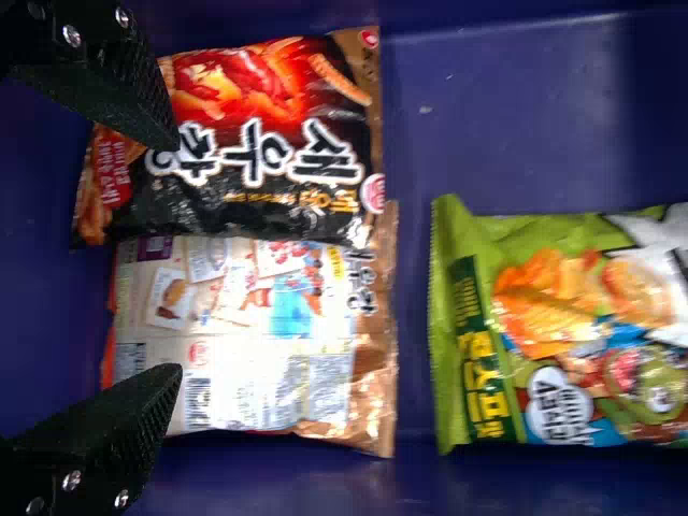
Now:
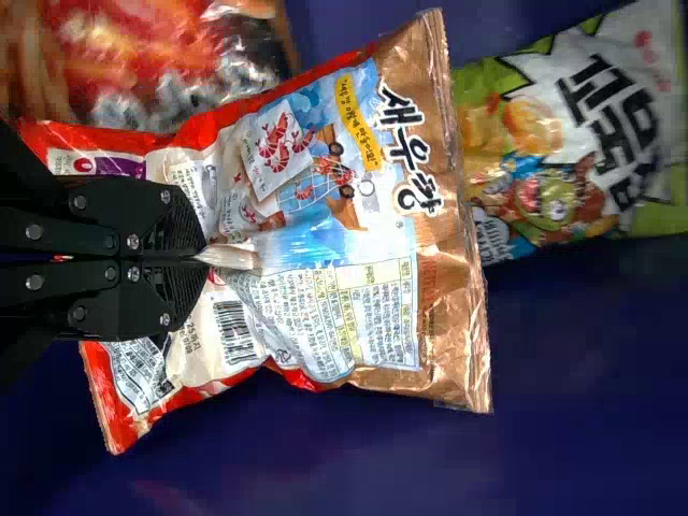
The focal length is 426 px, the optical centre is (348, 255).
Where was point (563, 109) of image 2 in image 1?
[677, 282]
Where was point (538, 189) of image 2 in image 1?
[636, 367]
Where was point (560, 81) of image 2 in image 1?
[674, 251]
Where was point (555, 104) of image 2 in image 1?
[667, 275]
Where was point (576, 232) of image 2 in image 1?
[684, 435]
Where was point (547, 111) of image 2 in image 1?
[657, 280]
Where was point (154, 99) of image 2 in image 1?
hidden
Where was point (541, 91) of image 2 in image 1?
[650, 258]
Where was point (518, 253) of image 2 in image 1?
[601, 440]
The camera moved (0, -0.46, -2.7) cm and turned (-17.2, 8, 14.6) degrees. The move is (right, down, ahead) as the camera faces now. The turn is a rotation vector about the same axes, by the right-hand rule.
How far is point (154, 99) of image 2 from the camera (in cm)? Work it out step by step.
In image 1: hidden, so can't triangulate
Depth ≈ 24.9 cm
